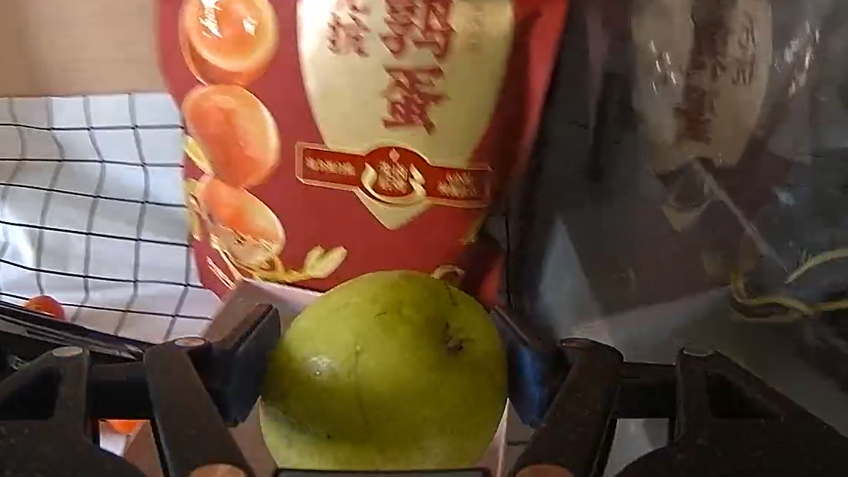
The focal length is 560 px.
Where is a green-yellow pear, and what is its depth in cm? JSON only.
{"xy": [387, 376], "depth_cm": 10.1}
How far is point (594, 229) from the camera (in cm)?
33.1
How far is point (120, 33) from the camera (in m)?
0.425
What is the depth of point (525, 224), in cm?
39.5
